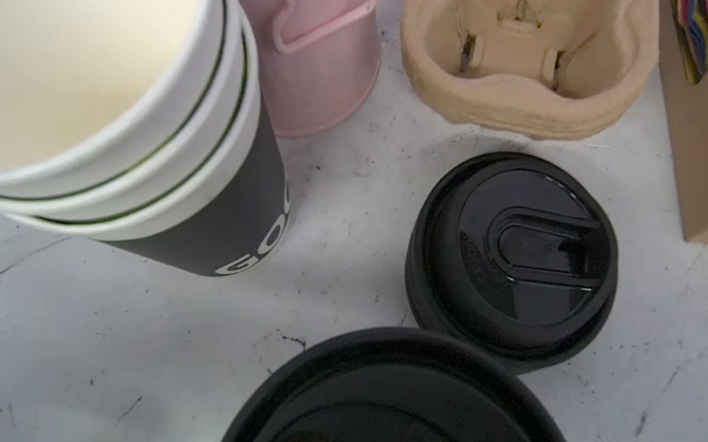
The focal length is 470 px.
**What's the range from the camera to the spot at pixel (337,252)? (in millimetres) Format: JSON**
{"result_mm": 236}

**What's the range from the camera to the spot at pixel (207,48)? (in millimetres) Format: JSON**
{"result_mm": 112}

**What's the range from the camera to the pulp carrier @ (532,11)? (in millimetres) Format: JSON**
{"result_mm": 246}

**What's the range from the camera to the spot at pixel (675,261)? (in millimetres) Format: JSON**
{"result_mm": 221}

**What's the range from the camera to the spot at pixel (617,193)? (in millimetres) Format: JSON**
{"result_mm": 234}

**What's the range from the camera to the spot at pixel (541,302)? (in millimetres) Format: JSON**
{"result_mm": 178}

